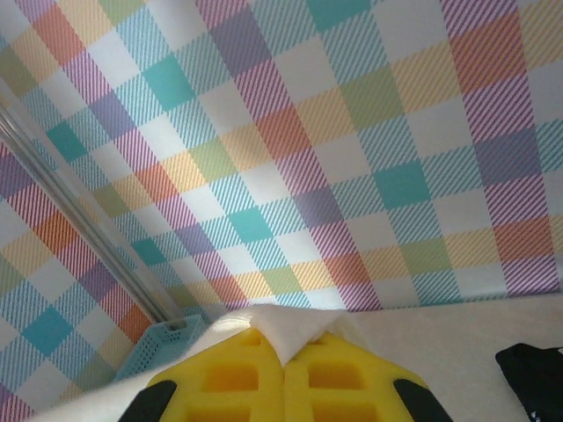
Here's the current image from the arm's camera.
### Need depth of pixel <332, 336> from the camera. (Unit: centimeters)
8.1

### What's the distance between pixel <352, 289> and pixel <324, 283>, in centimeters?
6.8

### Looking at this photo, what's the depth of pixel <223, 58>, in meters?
0.618

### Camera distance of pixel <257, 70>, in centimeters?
61.3

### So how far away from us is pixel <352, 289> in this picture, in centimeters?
82.7

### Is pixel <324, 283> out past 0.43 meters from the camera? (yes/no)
yes

